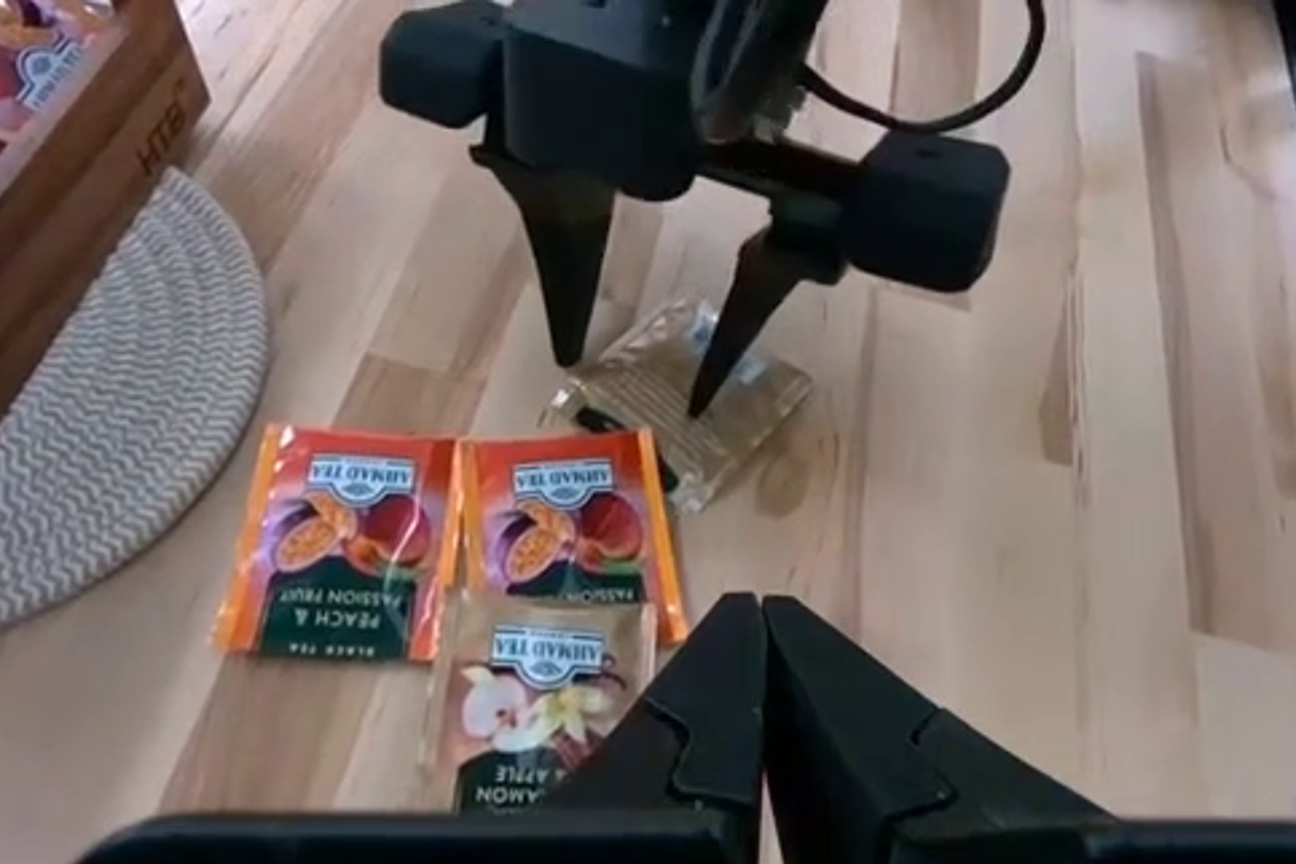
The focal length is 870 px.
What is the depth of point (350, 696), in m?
0.251
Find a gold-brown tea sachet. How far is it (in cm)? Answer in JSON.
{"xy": [540, 672], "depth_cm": 25.7}
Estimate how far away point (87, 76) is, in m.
0.272
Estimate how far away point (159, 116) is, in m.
0.307
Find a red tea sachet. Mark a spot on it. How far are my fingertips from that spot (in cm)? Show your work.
Where the fingertips would meet: at (773, 642), depth ≈ 11.0 cm
Red tea sachet: at (350, 535), depth ≈ 26.8 cm
Forward = object depth − fingertip depth = 26.8 − 11.0 = 15.8 cm
Right of the fingertips ≈ -11.6 cm
Down from the fingertips ≈ -0.5 cm
Distance = √(forward² + right² + down²) = √(15.8² + (-11.6)² + (-0.5)²) = 19.6 cm
